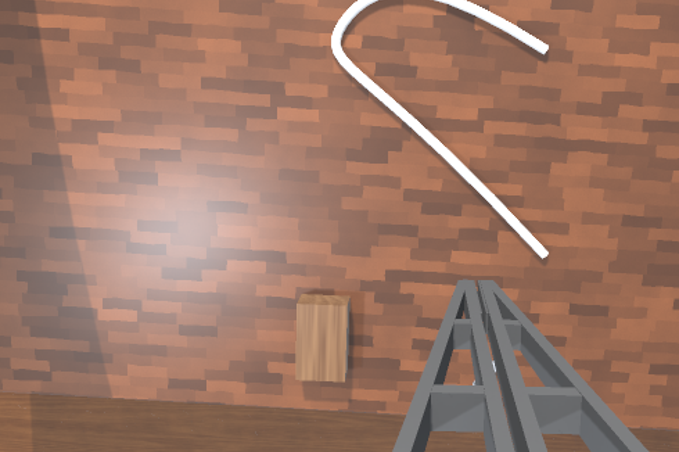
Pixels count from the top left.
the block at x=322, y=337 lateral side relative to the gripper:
left
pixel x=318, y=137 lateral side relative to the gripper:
left
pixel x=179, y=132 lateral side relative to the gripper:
left
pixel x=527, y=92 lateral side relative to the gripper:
right
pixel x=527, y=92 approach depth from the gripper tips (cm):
26.8
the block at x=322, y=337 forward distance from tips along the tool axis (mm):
247
